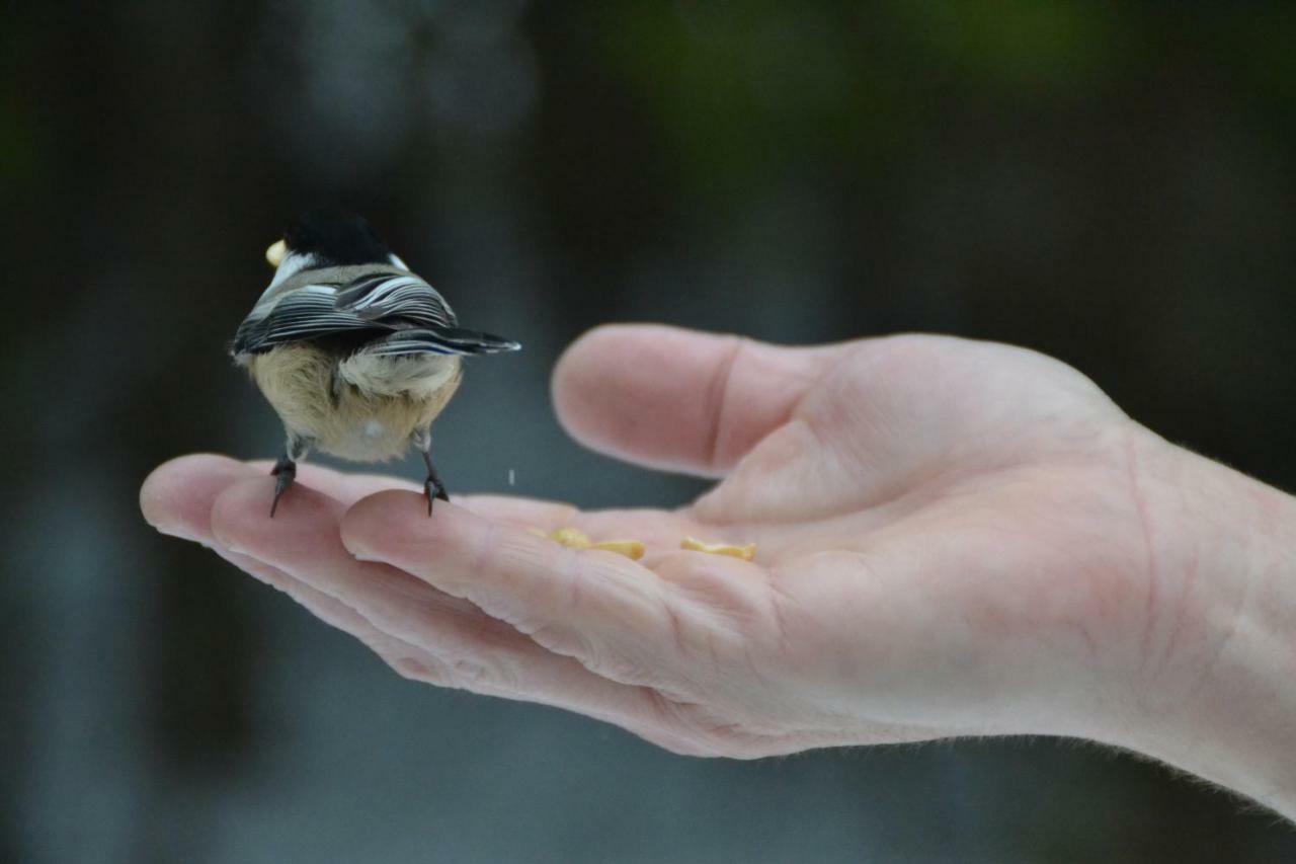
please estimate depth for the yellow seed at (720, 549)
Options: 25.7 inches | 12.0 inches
12.0 inches
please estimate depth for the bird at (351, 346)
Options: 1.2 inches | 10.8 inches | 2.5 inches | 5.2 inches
10.8 inches
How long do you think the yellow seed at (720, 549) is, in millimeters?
14 millimeters
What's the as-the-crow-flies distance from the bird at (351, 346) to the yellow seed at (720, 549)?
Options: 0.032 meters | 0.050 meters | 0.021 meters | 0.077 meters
0.077 meters
